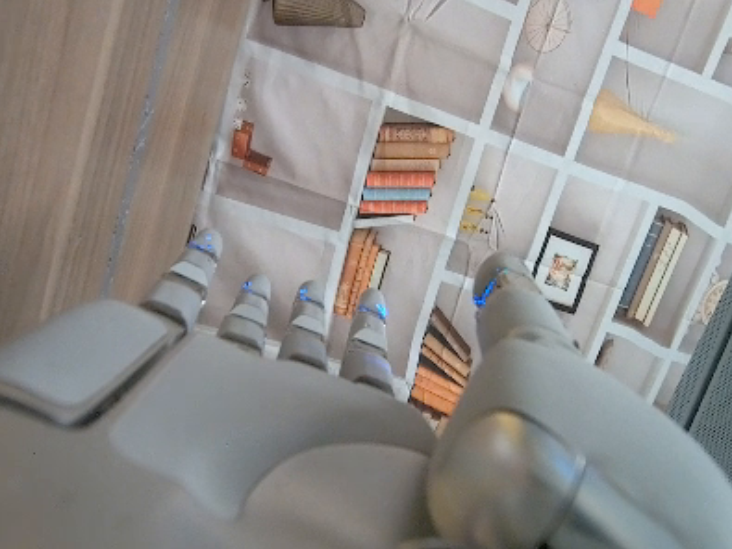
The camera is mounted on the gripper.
Between pixel (191,97) and pixel (603,344), the one closer to the camera is pixel (191,97).
The distance between the lens and pixel (417,306) is 25.8 in.
distance from pixel (660,377) to pixel (603,344) is roughly 5.4 in
From the lens, pixel (230,247) is about 22.6 in away.
The camera is separated from pixel (660,377) by 30.6 in.
The camera sees pixel (288,210) at a depth of 22.8 in.
The camera depth at pixel (647,108) is 25.4 in.
From pixel (288,210) to pixel (647,108) it is 21.5 in.
